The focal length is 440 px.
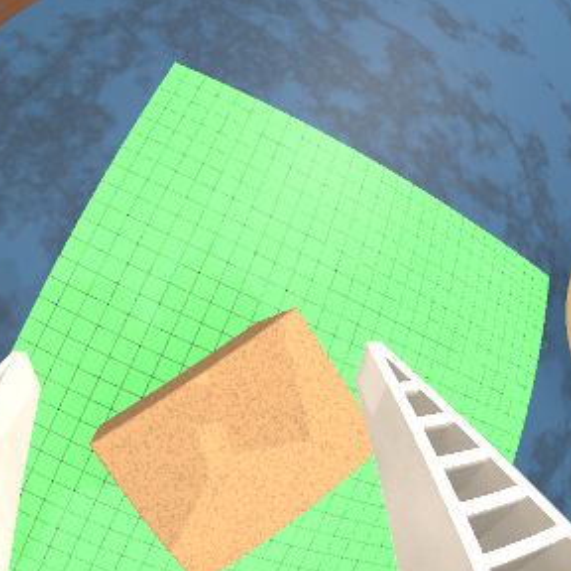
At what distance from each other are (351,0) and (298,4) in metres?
0.06

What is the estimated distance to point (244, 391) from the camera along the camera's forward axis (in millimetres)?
172

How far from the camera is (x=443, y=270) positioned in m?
0.29

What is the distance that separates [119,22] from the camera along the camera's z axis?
249 millimetres

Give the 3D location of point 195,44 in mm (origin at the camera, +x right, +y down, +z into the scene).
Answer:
(-57, -165, 265)

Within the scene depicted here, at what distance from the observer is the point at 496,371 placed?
0.30 meters

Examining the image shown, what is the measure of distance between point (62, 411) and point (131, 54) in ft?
0.74

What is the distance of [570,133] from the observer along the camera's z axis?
0.41m

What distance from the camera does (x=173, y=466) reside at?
157 millimetres

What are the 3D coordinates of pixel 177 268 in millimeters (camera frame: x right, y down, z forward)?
(-58, -9, 232)

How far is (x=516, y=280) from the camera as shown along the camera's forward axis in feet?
1.05

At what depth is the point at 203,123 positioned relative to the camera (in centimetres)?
25.4

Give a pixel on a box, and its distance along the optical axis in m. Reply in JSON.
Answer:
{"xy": [236, 445], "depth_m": 0.167}
